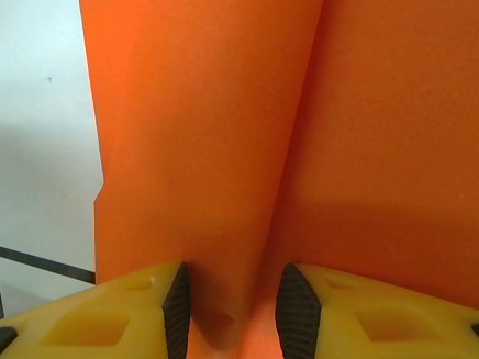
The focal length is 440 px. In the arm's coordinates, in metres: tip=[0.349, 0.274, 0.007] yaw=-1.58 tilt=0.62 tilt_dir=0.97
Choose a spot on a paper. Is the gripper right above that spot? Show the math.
Paper: at (211, 75)
Where the gripper would land: (242, 282)
Error right in the image ≈ 0.001 m
Error up in the image ≈ 0.045 m
Image right, in the arm's axes = (cos(yaw), sin(yaw)) = (cos(-1.58), sin(-1.58)) = (-0.009, -1.000)
Image up, in the arm's axes = (-sin(yaw), cos(yaw)) = (1.000, -0.009)
Move = error right · image right + error up · image up = 0.001 · (-0.009, -1.000) + 0.045 · (1.000, -0.009) = (0.045, -0.001) m
Target = tip + move = (0.349, 0.274) + (0.045, -0.001) = (0.394, 0.273) m
Distance to move = √(0.045² + (-0.001)²) = 0.045 m
Lined up (within 0.02 m)? 0.045 ≥ 0.02, so no
